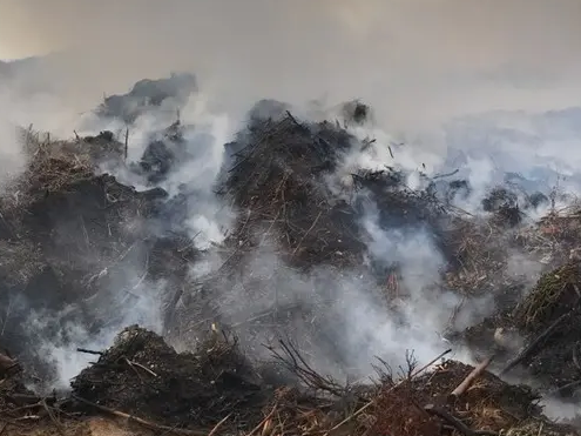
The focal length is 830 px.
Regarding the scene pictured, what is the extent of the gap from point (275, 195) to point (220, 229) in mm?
910

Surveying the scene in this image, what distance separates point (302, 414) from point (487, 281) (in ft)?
15.5

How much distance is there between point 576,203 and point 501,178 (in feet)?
7.44

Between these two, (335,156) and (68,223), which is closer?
(68,223)

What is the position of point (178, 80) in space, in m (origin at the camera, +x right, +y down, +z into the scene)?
(-2.78, -3.42, 21.00)

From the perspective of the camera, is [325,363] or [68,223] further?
[68,223]

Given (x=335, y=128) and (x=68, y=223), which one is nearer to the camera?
(x=68, y=223)

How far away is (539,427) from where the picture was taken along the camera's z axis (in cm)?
594

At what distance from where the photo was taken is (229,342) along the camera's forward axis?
7914 millimetres

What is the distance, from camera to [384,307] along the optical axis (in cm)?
940

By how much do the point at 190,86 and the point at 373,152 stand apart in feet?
24.3

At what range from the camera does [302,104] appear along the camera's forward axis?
1909 cm

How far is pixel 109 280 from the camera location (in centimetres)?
1000

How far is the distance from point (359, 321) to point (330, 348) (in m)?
0.64

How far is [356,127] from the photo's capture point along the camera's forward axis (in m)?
17.1

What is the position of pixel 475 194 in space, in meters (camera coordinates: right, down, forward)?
(2.97, -0.37, 13.40)

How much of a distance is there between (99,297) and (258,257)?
1971 mm

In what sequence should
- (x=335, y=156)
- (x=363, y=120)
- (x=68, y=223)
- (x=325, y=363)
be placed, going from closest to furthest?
(x=325, y=363) < (x=68, y=223) < (x=335, y=156) < (x=363, y=120)

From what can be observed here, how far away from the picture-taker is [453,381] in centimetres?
652

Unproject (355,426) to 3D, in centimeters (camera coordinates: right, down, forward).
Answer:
(44, 142, 565)

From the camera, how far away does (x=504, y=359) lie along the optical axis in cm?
801

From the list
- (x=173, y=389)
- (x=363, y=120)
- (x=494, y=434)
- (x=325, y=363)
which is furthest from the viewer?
(x=363, y=120)

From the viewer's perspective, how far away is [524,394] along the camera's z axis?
650 cm
